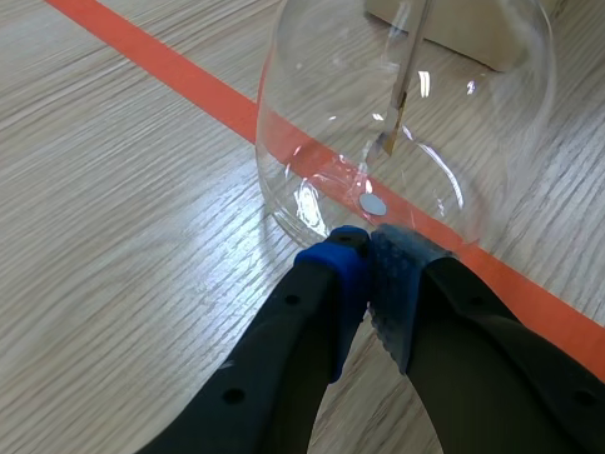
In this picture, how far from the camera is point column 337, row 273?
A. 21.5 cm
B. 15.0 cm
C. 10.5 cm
C
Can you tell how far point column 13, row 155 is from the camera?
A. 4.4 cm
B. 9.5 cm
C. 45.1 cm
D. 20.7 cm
D
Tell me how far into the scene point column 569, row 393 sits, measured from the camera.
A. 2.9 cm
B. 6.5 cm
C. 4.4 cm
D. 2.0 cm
B
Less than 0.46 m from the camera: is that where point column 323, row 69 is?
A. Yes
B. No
A
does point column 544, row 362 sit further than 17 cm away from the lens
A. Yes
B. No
B
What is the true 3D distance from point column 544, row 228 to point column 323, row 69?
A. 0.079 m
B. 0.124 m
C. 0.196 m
B
